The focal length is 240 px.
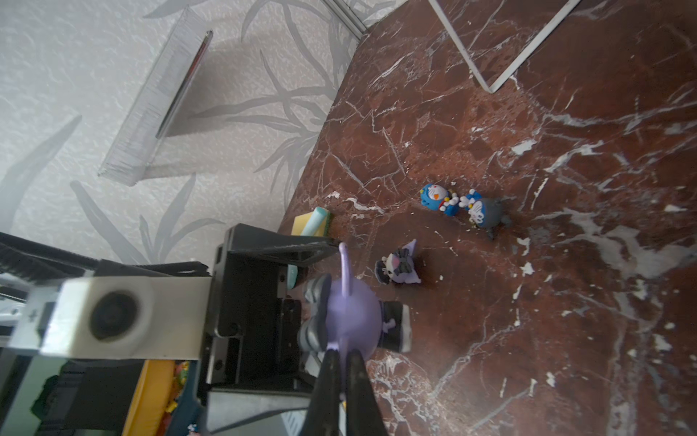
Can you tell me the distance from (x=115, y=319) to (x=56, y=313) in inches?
0.82

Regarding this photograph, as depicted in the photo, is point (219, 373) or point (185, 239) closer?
point (219, 373)

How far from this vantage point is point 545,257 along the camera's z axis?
0.218 metres

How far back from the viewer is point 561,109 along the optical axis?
0.815ft

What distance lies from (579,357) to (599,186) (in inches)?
5.15

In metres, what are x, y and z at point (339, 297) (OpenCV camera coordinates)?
(0.000, 0.034, 0.113)

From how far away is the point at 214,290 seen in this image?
168 millimetres

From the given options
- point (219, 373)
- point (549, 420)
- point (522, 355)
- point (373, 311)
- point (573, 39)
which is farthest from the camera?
point (573, 39)

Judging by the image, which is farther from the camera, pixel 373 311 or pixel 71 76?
pixel 71 76

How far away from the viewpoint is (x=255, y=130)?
0.694 meters

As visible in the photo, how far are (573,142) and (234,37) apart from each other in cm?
72.8

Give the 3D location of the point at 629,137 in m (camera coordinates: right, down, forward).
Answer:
(0.239, -0.063, 0.202)

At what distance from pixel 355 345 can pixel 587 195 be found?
9.51 inches

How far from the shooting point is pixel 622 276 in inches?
7.06

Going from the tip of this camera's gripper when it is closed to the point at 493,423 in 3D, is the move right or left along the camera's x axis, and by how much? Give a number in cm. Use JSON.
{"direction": "right", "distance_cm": 13.1}

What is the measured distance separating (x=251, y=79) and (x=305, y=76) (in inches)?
6.23

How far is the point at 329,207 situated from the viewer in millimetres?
538

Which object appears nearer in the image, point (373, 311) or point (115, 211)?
point (373, 311)

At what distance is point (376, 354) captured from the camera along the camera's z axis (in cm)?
31.8

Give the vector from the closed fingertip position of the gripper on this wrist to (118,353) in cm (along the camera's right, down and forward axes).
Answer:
(-10.6, 1.0, 2.4)

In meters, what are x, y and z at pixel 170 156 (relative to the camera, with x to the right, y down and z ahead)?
(-0.421, -0.147, 0.613)

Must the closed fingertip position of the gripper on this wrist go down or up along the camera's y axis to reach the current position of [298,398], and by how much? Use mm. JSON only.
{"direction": "down", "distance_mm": 33}

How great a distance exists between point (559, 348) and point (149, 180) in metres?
0.781

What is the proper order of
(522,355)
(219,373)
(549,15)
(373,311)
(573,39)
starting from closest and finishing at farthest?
1. (373,311)
2. (219,373)
3. (522,355)
4. (573,39)
5. (549,15)

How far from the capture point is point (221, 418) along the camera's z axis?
13.3 cm

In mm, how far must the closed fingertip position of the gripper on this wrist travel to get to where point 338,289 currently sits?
29

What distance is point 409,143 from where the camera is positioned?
1.337 feet
